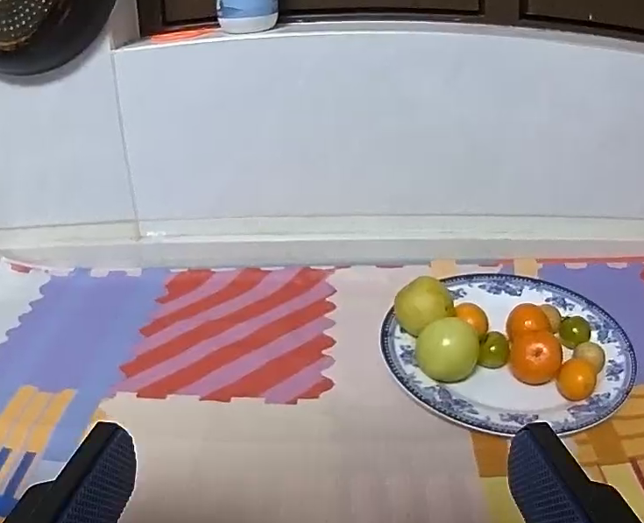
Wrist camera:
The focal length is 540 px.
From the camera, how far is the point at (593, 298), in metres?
0.488 metres
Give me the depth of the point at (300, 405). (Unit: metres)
0.388 metres
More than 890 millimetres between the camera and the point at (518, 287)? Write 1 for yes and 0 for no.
0
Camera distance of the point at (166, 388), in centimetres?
40.6 centimetres
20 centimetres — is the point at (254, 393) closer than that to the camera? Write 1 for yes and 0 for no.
0
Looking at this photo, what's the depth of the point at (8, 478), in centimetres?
31.4 centimetres
